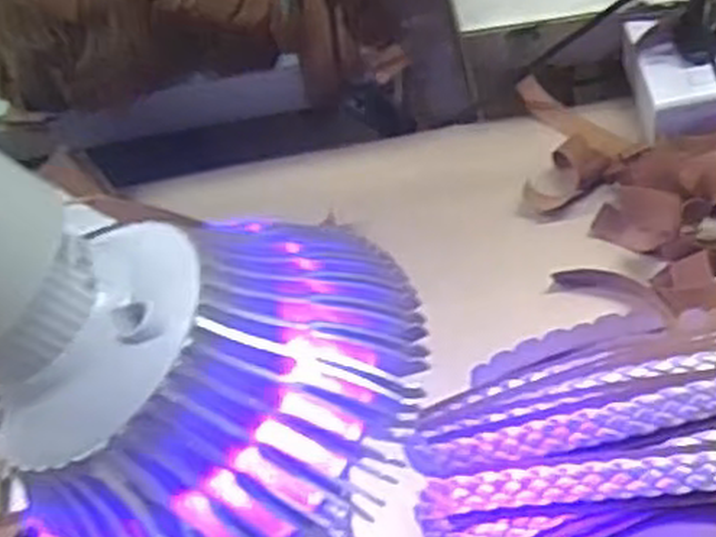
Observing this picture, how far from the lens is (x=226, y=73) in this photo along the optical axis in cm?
54.3

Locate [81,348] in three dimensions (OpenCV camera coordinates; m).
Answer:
(-0.043, 0.014, 0.174)

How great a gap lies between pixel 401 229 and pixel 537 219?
7.2 cm

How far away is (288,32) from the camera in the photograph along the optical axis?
55.7cm

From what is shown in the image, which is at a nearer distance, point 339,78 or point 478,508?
point 478,508

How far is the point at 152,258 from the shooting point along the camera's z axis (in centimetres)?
18.4

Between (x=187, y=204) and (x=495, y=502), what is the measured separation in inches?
11.06

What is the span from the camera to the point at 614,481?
11.54 inches

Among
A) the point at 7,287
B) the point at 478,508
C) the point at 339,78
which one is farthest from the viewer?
the point at 339,78

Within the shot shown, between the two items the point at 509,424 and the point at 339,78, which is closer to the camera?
the point at 509,424

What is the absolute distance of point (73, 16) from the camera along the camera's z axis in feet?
1.79

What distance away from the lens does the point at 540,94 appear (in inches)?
20.63

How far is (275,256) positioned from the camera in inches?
7.71

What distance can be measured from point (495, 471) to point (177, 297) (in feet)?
0.55

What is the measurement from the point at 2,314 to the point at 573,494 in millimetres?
195

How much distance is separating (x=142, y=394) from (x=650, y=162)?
1.148 ft

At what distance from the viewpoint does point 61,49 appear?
536 mm

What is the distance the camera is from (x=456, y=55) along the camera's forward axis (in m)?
0.50

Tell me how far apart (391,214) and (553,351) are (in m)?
0.18

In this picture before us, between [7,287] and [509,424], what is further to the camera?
[509,424]

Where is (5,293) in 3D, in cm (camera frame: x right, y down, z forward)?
(-5.0, 0.4, 16.0)

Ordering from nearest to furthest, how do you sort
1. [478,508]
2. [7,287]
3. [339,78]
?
[7,287] < [478,508] < [339,78]

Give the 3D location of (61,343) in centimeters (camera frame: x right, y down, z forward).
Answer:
(-4.5, 1.3, 17.2)
